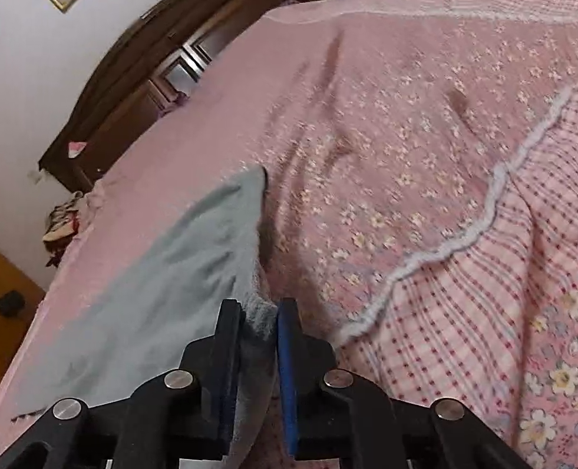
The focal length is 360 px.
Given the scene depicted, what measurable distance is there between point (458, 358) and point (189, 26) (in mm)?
2239

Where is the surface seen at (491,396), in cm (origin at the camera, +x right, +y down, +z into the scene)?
(7.2, 5.7, 10.5)

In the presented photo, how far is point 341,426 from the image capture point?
0.069 meters

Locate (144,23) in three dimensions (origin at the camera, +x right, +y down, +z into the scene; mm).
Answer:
(-840, -1249, 1771)

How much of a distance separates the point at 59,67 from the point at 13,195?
100.9 centimetres

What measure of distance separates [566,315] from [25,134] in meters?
2.728

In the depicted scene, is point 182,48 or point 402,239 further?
point 182,48

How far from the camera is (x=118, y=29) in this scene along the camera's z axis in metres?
1.801

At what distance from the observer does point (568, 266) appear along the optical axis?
4.54 inches

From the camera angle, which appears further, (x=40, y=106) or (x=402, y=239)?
(x=40, y=106)

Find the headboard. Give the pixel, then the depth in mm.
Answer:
(167,57), 1911 mm

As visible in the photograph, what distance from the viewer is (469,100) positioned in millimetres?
231

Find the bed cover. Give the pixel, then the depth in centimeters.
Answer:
[496, 116], 19.9 centimeters

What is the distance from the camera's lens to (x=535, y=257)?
0.424ft

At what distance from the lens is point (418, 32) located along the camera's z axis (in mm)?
384

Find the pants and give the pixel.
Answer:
(167,286)

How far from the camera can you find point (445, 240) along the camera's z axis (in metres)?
0.170

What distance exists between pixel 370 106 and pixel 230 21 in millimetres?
1949

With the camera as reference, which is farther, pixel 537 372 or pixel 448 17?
pixel 448 17

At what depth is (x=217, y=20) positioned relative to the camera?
185.2 cm
